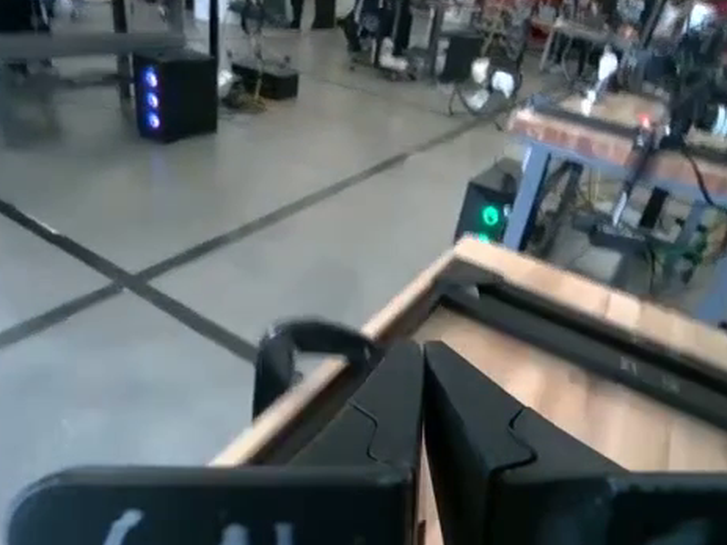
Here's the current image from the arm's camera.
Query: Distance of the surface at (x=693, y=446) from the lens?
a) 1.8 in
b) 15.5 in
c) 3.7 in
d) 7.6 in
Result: b
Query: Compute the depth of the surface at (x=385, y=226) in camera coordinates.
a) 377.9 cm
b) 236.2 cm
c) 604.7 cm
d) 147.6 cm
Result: b
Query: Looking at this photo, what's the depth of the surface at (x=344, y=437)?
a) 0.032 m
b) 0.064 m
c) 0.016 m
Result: b
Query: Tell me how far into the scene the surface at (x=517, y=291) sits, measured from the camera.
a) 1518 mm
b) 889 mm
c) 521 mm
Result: c
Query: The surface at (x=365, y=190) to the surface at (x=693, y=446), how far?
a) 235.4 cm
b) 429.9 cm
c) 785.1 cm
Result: a
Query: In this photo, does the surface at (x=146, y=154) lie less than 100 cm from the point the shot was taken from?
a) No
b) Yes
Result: a
